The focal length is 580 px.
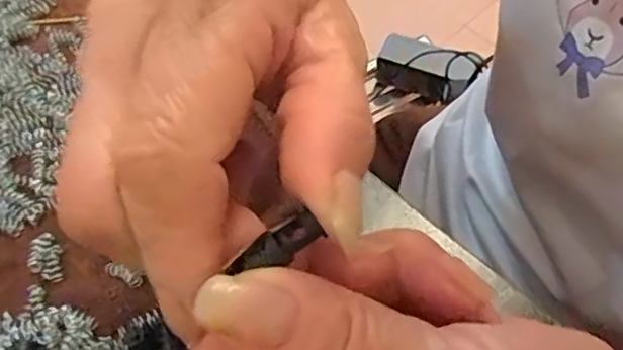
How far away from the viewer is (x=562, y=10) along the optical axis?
0.214 metres

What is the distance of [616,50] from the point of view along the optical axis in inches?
7.85

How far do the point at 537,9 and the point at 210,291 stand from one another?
0.177 m

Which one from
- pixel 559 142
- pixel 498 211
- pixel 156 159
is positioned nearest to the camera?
pixel 156 159

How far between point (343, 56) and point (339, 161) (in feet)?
0.102

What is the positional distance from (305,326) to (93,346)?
0.105 meters

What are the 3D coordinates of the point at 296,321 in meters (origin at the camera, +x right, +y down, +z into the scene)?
(-0.003, 0.030, 0.120)

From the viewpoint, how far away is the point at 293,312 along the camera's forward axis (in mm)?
120

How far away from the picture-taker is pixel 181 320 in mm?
130

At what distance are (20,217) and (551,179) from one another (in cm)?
22.5

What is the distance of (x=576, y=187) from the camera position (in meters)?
0.246

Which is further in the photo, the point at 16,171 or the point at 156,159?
the point at 16,171

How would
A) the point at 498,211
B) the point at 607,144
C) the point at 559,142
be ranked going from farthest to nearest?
the point at 498,211 > the point at 559,142 > the point at 607,144

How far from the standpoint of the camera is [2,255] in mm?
220

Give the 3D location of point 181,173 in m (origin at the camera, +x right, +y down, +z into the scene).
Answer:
(-0.026, 0.000, 0.115)

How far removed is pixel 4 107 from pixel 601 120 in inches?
9.54

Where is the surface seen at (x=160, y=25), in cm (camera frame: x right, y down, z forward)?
(-3.2, -3.2, 12.3)

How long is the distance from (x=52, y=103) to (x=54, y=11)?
0.062 m

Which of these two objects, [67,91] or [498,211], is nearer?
[67,91]

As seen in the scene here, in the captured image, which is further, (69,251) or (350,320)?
(69,251)

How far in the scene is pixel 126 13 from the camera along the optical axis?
0.418 ft

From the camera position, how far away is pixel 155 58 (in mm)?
122

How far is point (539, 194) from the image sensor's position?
276mm
